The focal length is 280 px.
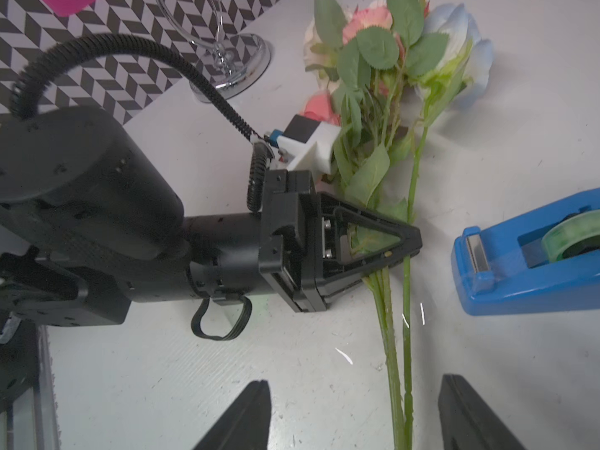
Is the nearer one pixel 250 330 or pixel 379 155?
pixel 379 155

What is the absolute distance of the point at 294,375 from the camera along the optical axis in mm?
211

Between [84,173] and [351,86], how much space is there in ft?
0.62

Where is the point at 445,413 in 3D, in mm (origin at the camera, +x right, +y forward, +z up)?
(44, 80, -53)

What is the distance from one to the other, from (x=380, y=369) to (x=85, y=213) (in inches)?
7.42

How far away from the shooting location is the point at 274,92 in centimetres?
42.1

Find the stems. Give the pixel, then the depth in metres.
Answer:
(407, 333), 0.192 metres

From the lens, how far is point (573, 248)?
0.15 m

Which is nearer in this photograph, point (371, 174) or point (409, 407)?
point (409, 407)

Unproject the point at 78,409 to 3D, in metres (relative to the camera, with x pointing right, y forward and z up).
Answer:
(-0.199, 0.270, -0.155)

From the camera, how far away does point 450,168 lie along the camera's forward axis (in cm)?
25.2

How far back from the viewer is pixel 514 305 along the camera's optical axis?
0.17 m

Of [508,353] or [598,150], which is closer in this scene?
[508,353]

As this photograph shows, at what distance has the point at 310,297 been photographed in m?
0.18

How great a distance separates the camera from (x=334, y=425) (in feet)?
0.61

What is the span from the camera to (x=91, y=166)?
0.12 m

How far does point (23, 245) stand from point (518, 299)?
27.5 centimetres

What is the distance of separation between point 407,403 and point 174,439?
0.585 ft
